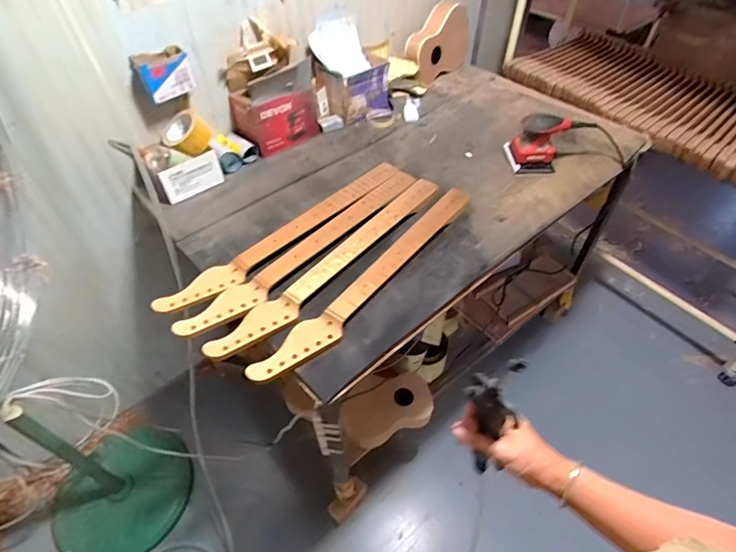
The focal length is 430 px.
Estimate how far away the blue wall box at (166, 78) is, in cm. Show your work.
Edges: (133, 71), (188, 56)
Actual size ≈ 12.9 cm
Size in pixels = √((188 - 133)² + (71 - 56)²) = 57 px
Distance from the camera = focal length × actual size / size in pixels = 430 × 12.9 / 57 = 97.3 cm
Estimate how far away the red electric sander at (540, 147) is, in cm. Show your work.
Edges: (513, 171), (573, 121)
Actual size ≈ 19.9 cm
Size in pixels = √((573 - 513)² + (171 - 121)²) = 78 px
Distance from the camera = focal length × actual size / size in pixels = 430 × 19.9 / 78 = 109.7 cm
